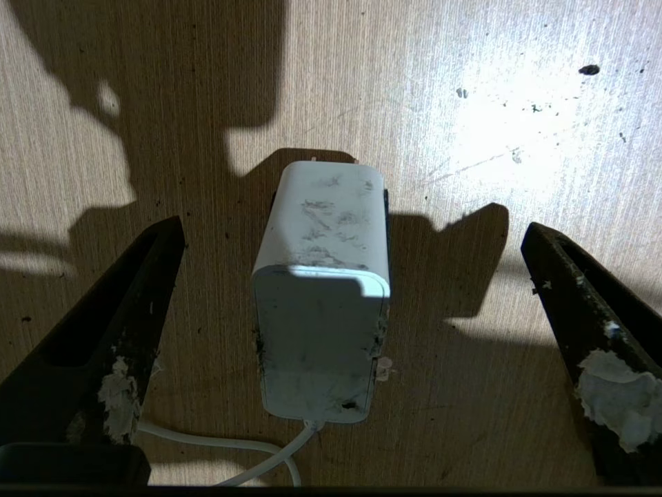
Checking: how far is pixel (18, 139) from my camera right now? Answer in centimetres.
Approximately 14cm.
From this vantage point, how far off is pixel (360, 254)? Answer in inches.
It's 4in away.
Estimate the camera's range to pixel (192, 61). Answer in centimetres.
It's about 13cm away.
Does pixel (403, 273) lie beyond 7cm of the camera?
yes
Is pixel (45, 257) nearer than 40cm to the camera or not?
yes
